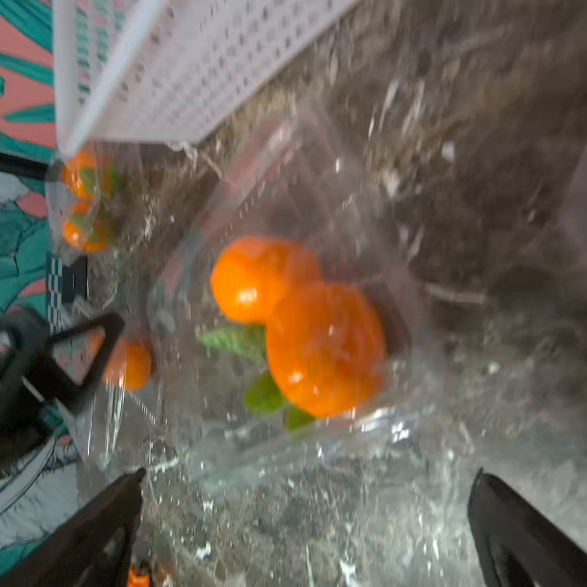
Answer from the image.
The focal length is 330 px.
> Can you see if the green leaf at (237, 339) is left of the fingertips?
yes
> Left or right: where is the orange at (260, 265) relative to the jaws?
The orange at (260, 265) is positioned to the gripper's left.
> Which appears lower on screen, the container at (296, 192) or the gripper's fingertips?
In the picture, the gripper's fingertips appear lower than the container at (296, 192).
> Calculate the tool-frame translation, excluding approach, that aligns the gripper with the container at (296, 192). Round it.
The end effector points straight at the container at (296, 192) after shifting 1 centimetre to the left and 5 centimetres up.
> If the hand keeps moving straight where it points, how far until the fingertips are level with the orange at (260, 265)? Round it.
Along the gripper's pointing direction, the orange at (260, 265) lies ahead of the fingertips by 10 centimetres.
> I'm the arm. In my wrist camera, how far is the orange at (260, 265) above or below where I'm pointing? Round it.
Viewed through the wrist-mounted camera, the orange at (260, 265) is displaced vertically from the gripper's boresight by 3 centimetres up.
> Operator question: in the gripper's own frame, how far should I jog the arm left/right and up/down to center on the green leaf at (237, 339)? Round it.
The sideways and vertical offset from the gripper's axis to the green leaf at (237, 339) is 6 centimetres left and 6 centimetres down.
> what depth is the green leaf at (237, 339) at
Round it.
The photo places the green leaf at (237, 339) at a depth of 28 centimetres.
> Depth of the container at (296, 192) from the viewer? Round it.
Along the camera's viewing axis, the container at (296, 192) is 23 centimetres out.
